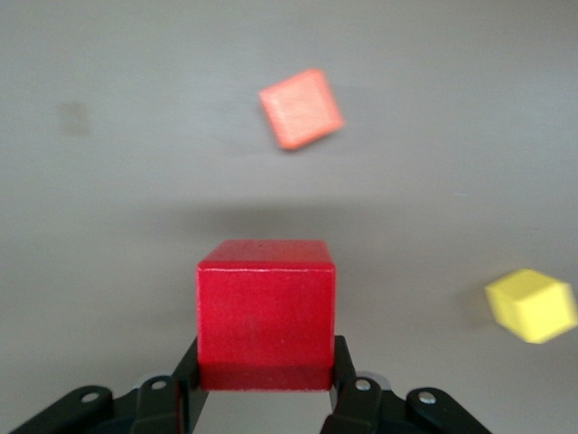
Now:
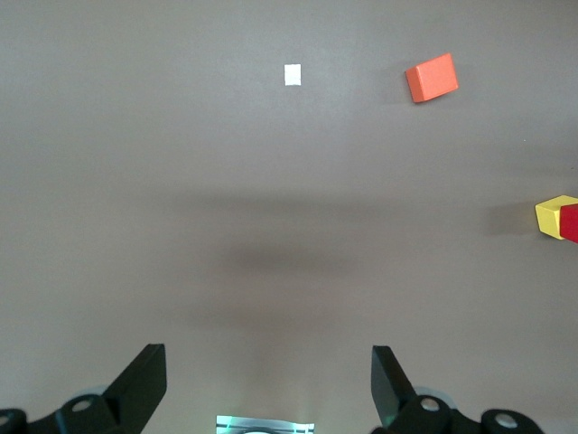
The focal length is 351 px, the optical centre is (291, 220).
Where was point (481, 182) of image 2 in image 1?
[405, 261]
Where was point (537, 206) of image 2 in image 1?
[490, 289]
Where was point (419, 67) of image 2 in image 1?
[268, 94]
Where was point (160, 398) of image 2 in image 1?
on the gripper
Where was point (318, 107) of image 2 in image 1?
[125, 168]
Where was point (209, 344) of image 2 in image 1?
out of view
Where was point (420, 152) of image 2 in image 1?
[304, 226]
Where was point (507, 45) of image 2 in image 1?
[413, 55]
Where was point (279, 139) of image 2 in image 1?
[67, 225]
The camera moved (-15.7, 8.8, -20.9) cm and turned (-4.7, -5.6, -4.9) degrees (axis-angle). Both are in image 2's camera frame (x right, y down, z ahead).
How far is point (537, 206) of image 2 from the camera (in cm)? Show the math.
Match in image 1: (490, 289)
Lens distortion: small
With the camera's turn undone = (490, 289) rotated by (4.7, 5.6, 4.9) degrees = (529, 282)
Parallax in y = 282 − 206 = 76 px
Pixels from centre = 282 − 220 = 62 px
Depth = (focal length × move down − pixels from centre × move ahead) ÷ parallax = (351 × 8.8 − 62 × (-20.9)) ÷ 76 = (3088.8 − (-1295.8)) ÷ 76 = 4384.6 ÷ 76 = 57.7 cm
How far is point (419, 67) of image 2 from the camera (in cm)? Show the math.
Match in image 1: (268, 94)
Lens distortion: small
With the camera's turn undone = (268, 94) rotated by (4.7, 5.6, 4.9) degrees = (315, 60)
Parallax in x = 315 − 419 = -104 px
Pixels from centre = 315 − 291 = 24 px
Depth = (focal length × move right − pixels from centre × move ahead) ÷ parallax = (351 × (-15.7) − 24 × (-20.9)) ÷ (-104) = (-5510.7 − (-501.6)) ÷ (-104) = -5009.1 ÷ (-104) = 48.2 cm
